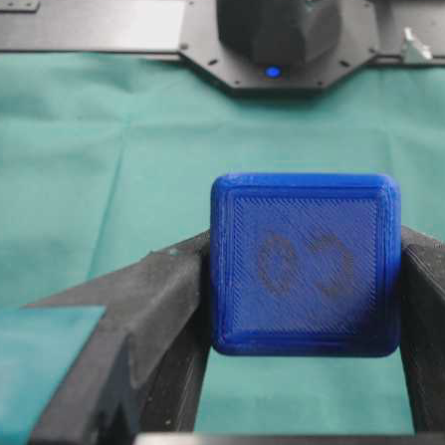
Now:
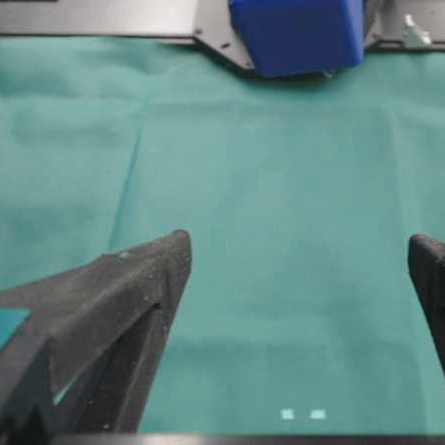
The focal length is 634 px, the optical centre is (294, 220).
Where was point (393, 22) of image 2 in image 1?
[392, 35]
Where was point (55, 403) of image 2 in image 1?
on the gripper
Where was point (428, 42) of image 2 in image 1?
[428, 57]
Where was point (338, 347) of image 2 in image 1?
[334, 400]
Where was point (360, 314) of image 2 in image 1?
[358, 361]
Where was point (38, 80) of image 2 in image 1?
[13, 100]
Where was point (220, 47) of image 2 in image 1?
[207, 63]
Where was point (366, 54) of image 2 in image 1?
[363, 70]
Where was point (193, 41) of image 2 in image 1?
[179, 57]
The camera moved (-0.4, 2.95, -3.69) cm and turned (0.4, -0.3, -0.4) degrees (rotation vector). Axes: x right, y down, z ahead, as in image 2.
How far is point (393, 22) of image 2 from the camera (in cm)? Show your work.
In image 1: (392, 35)
Lens distortion: small
Corrected for the turn = (392, 35) rotated by (-0.4, 0.3, 0.4) degrees = (396, 40)
Disparity in y = 40 - 22 = 18 px
Pixels from centre = 40 - 220 = -180 px
Depth = (focal length · move down - pixels from centre · move ahead) / disparity = (634 · 2.95 - (-180) · (-3.69)) / 18 = (1870.3 - 664.2) / 18 = 1206.1 / 18 = 67.0 cm
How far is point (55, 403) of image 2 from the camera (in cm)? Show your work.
In image 1: it moves with the camera, so can't triangulate
Depth ≈ 9.0 cm
